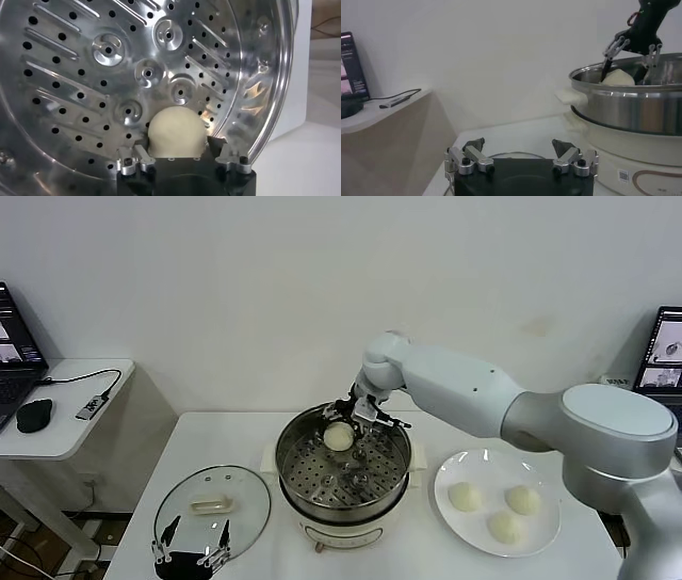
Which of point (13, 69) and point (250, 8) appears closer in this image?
point (13, 69)

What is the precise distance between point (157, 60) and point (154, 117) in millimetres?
71

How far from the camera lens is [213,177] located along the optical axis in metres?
0.14

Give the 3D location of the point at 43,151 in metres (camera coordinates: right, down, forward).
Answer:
(-0.151, 0.059, 0.206)

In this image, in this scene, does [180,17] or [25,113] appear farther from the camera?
[180,17]

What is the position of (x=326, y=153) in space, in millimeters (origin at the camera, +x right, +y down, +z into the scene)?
(429, 147, 482)

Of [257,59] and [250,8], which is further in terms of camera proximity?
[257,59]

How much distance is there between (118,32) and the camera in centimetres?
18.8

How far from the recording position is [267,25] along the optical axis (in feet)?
0.65

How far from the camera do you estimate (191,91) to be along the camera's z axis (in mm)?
236

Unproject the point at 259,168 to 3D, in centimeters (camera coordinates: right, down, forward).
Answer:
(24.3, 18.7, 48.4)

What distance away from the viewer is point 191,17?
0.22m

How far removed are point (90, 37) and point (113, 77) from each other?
1.82 inches

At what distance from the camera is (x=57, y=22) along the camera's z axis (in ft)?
0.54

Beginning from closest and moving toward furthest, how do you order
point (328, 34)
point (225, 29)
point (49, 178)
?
point (49, 178) → point (225, 29) → point (328, 34)

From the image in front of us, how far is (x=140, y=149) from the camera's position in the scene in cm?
18.0

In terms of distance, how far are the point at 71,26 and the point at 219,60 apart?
18.0 cm

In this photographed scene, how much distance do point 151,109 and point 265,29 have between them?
0.545 ft

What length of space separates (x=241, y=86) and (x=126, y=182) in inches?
7.60

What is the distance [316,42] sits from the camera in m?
1.14

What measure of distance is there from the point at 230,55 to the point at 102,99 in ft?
0.58

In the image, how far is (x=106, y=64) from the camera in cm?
19.1

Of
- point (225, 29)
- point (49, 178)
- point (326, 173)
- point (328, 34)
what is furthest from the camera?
point (328, 34)
